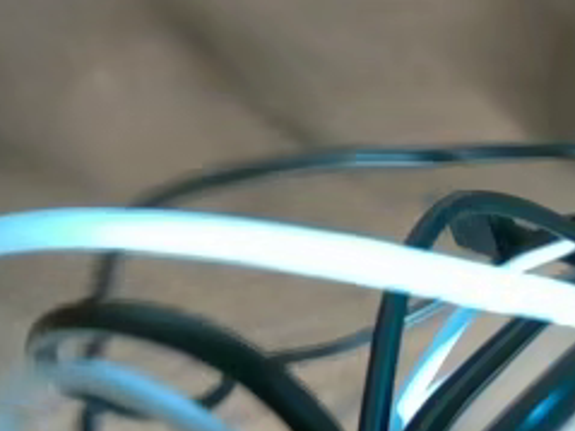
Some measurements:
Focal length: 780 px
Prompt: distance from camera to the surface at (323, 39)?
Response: ~31.4 cm

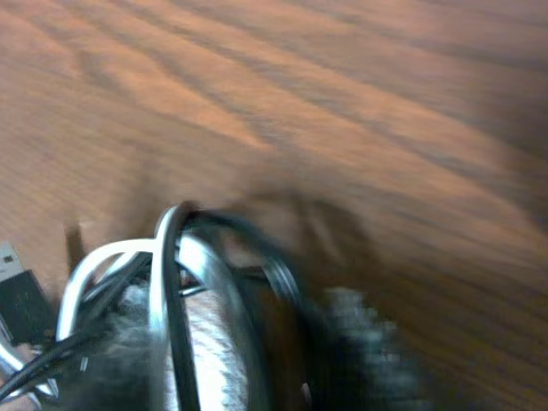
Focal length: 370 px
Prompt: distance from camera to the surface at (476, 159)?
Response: ~11.2 cm

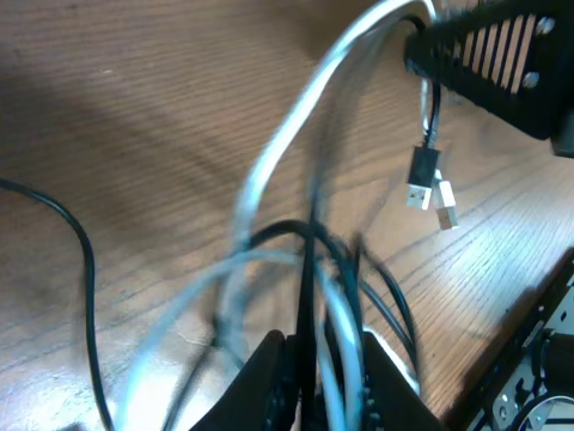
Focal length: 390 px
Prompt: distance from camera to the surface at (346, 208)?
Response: ~29.2 cm

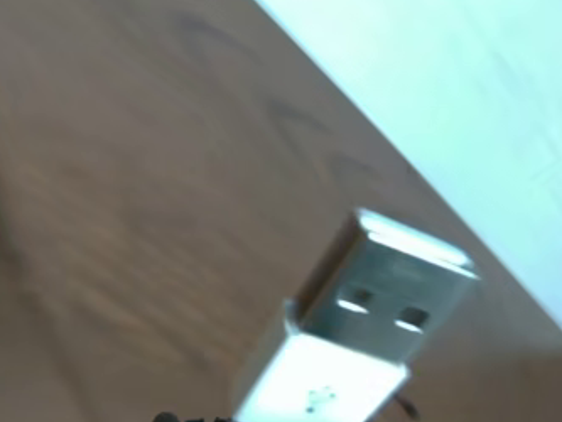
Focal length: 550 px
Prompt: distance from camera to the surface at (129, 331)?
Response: ~30.9 cm

